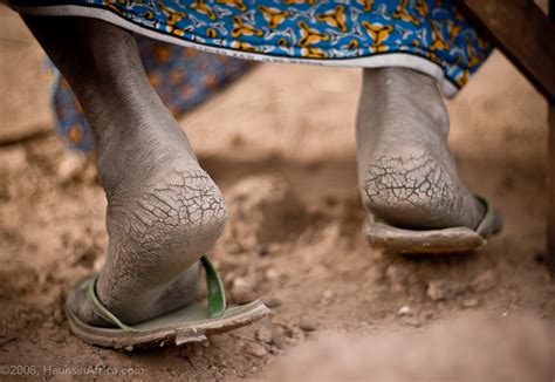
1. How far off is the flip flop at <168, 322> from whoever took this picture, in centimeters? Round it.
86
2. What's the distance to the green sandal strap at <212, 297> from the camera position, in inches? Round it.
34
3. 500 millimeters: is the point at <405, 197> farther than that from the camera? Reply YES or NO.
YES
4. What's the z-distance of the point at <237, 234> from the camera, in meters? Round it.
1.09
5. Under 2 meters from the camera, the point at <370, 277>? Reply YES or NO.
YES
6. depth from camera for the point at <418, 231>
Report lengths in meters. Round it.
0.88
